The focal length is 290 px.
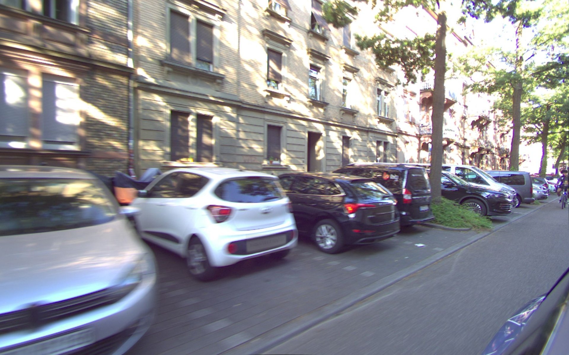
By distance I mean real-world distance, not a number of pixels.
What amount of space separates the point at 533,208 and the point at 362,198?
521 inches

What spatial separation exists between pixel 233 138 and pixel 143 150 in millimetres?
3609

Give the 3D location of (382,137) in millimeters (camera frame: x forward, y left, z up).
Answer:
(20514, -7105, 2491)

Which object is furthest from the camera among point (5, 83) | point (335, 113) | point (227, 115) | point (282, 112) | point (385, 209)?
point (335, 113)

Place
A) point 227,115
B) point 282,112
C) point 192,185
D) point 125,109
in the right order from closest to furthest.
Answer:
point 192,185, point 125,109, point 227,115, point 282,112

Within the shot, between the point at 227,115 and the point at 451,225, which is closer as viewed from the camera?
the point at 451,225

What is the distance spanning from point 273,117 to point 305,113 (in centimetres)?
207

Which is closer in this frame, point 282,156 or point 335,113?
point 282,156

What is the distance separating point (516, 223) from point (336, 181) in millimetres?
7503

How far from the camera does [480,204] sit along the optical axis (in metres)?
9.69

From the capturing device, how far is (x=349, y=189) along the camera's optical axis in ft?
17.8

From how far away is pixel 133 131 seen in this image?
9693 mm

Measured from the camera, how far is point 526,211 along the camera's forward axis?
12666 millimetres

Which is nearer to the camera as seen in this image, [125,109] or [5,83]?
[5,83]

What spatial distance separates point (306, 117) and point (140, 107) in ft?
27.1

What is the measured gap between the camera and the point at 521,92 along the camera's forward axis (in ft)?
71.0

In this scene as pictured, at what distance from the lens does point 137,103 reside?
978 centimetres

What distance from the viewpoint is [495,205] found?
9.42 m

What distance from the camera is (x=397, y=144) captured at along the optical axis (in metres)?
22.1

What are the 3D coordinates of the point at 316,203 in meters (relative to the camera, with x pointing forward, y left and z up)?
(5.74, -0.69, -0.55)

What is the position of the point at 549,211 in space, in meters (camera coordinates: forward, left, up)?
(13.17, -12.04, -1.59)

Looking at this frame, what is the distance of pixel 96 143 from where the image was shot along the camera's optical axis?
888 cm

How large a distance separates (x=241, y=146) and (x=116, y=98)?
16.5 ft
